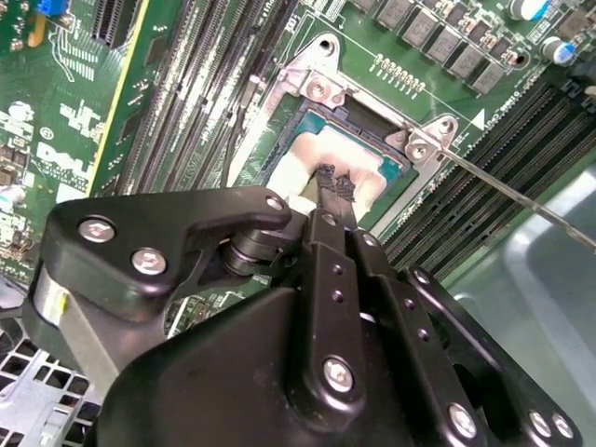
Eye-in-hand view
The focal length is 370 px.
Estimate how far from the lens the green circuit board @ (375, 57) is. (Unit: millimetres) About 131 millimeters.
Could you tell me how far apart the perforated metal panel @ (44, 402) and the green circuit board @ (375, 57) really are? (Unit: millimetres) About 267 millimeters.
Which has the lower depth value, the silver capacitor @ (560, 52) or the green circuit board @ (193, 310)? The silver capacitor.
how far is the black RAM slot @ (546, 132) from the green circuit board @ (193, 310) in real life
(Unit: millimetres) About 191 millimeters.
